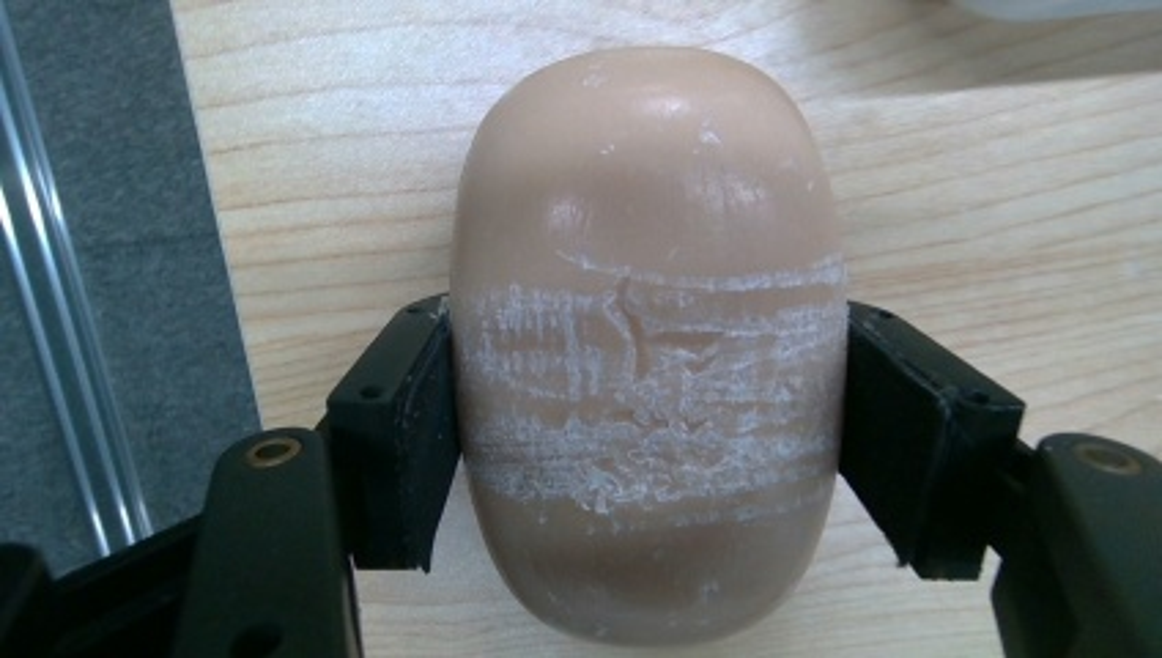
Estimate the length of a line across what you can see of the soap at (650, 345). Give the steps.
Real size ≈ 4.8 cm
Endpoints: (456, 345), (845, 345)
Size in the image = 845 - 456 = 389 px
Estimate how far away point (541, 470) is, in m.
0.071
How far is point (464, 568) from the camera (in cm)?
12.1
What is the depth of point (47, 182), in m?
0.737
